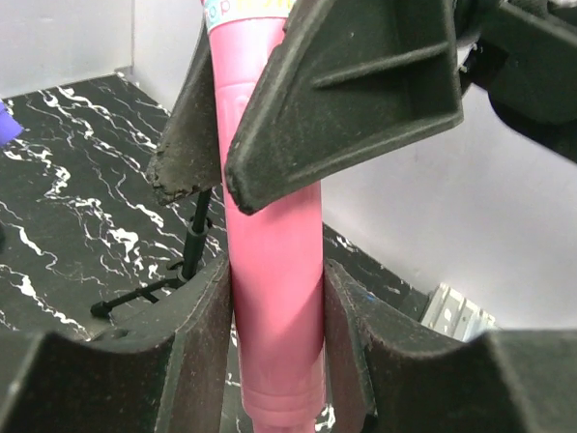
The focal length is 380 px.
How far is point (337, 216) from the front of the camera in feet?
2.12

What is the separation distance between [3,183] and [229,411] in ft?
1.39

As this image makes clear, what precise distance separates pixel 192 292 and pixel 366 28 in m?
0.09

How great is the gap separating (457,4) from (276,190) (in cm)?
12.4

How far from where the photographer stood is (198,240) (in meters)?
0.34

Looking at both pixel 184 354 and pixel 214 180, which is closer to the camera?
pixel 184 354

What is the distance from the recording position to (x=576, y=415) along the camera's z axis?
3.0 cm

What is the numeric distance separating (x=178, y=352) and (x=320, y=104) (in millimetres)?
72

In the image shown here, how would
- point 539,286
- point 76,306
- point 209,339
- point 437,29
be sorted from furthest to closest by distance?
1. point 539,286
2. point 76,306
3. point 437,29
4. point 209,339

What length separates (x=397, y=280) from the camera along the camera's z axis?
599 mm

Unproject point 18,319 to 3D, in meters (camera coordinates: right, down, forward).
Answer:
(-0.286, 0.109, 0.391)

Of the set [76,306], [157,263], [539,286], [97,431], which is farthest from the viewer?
[539,286]

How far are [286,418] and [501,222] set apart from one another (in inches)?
19.06

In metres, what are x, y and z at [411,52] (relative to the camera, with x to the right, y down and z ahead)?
(0.037, -0.050, 0.115)

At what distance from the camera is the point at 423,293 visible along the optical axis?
2.046 ft

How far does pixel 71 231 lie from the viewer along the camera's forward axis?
1.584 feet

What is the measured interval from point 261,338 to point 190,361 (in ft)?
0.16

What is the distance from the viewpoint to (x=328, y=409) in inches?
16.81

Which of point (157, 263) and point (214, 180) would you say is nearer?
point (214, 180)

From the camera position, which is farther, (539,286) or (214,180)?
(539,286)

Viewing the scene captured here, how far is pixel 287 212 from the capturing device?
0.12 meters

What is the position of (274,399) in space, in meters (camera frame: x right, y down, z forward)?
(-0.005, 0.062, 0.126)

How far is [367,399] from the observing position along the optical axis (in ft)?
0.23
